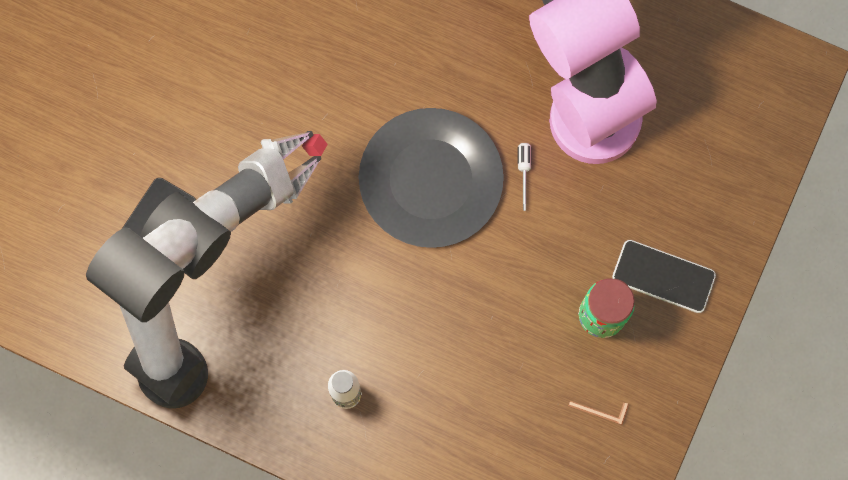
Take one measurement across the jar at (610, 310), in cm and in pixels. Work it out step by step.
True size ≈ 6.9 cm
Endpoints: (587, 293), (625, 322)
Apparent size = √((625 − 587)² + (322 − 293)²) = 48 px
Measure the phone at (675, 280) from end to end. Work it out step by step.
True size ≈ 14.7 cm
Endpoints: (618, 259), (709, 293)
Apparent size = √((709 − 618)² + (293 − 259)²) = 97 px
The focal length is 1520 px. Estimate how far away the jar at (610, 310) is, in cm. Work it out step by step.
Depth = focal length × true size ÷ apparent size = 1520 × 6.9 ÷ 48 = 218.5 cm
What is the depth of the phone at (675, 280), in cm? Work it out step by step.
Depth = focal length × true size ÷ apparent size = 1520 × 14.7 ÷ 97 = 230.4 cm
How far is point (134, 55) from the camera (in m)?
2.404
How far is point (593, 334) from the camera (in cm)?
229.1
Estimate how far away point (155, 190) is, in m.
2.346
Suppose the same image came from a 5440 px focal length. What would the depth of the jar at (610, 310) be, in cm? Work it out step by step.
Depth = focal length × true size ÷ apparent size = 5440 × 6.9 ÷ 48 = 782.0 cm
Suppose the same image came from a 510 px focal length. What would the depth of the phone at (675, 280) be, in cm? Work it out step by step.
Depth = focal length × true size ÷ apparent size = 510 × 14.7 ÷ 97 = 77.3 cm
